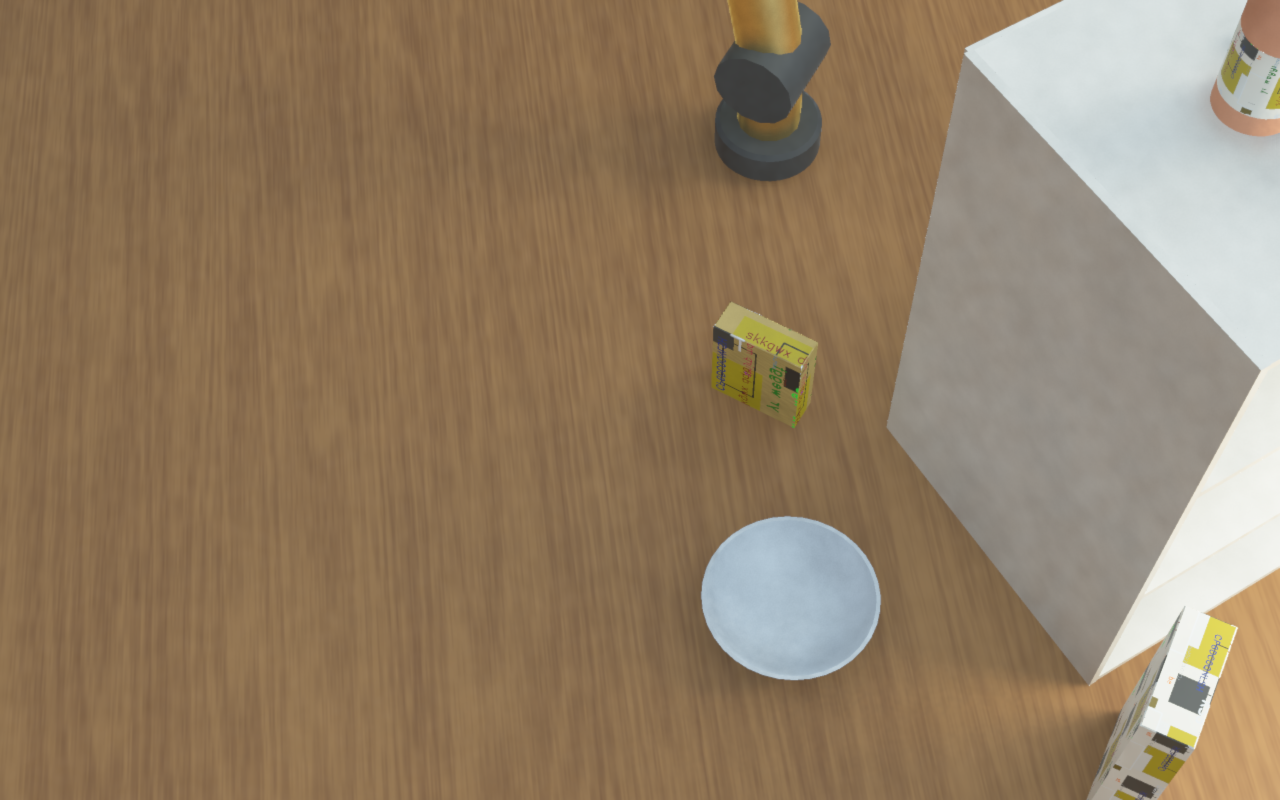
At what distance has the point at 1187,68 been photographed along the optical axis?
100.9cm

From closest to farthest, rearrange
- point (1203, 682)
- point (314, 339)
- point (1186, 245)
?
point (1186, 245)
point (1203, 682)
point (314, 339)

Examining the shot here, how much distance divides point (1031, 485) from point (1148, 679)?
6.12 inches

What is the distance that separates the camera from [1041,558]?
124.5cm

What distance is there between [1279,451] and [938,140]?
18.68 inches

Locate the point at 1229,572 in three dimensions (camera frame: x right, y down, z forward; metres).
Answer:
(0.452, 0.132, 1.312)

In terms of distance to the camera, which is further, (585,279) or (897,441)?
(585,279)

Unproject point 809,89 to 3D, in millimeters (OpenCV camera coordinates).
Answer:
(157, -287, 1582)

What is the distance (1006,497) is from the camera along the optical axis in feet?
4.101

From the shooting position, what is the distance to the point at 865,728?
1259 mm

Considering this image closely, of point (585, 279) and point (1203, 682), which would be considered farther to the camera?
point (585, 279)

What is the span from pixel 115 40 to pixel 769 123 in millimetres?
637

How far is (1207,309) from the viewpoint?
0.919 metres

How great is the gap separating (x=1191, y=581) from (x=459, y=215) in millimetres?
687

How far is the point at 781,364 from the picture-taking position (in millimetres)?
1326

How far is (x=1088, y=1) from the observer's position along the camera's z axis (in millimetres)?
1038

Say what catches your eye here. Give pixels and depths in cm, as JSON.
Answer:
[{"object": "box", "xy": [1165, 710], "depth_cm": 106.5}]

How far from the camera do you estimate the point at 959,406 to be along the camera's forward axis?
1.250 meters
